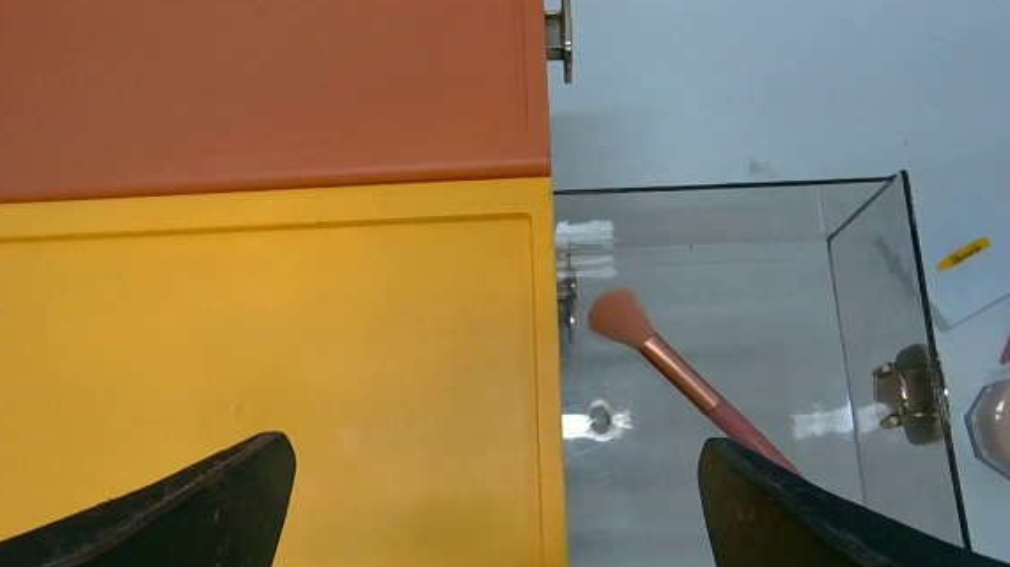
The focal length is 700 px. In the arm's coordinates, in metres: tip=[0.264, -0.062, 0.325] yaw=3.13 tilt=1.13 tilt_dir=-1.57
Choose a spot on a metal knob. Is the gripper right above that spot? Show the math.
Metal knob: pixel (557, 22)
Going straight down, the gripper lands at: (511, 479)
Error right in the picture ≈ 0.017 m
Error up in the picture ≈ 0.184 m
Picture right, in the arm's axes = (cos(yaw), sin(yaw)) = (cos(3.13), sin(3.13)) = (-1.000, 0.012)
Picture up, in the arm's axes = (-sin(yaw), cos(yaw)) = (-0.012, -1.000)
Move = error right * picture right + error up * picture up = 0.017 * (-1.000, 0.012) + 0.184 * (-0.012, -1.000) = (-0.019, -0.184) m
New position = tip + move = (0.264, -0.062) + (-0.019, -0.184) = (0.245, -0.246) m
Distance to move = sqrt((-0.019)^2 + (-0.184)^2) = 0.185 m
Lined up (within 0.02 m)? 0.185 >= 0.02, so no
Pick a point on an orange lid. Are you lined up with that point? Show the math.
Orange lid: pixel (167, 61)
Going straight down, the gripper lands at: (511, 479)
Error right in the picture ≈ -0.137 m
Error up in the picture ≈ 0.162 m
Picture right, in the arm's axes = (cos(yaw), sin(yaw)) = (cos(3.13), sin(3.13)) = (-1.000, 0.012)
Picture up, in the arm's axes = (-sin(yaw), cos(yaw)) = (-0.012, -1.000)
Move = error right * picture right + error up * picture up = -0.137 * (-1.000, 0.012) + 0.162 * (-0.012, -1.000) = (0.135, -0.164) m
New position = tip + move = (0.264, -0.062) + (0.135, -0.164) = (0.399, -0.226) m
Distance to move = sqrt(0.135^2 + (-0.164)^2) = 0.212 m
Lined up (within 0.02 m)? 0.212 >= 0.02, so no
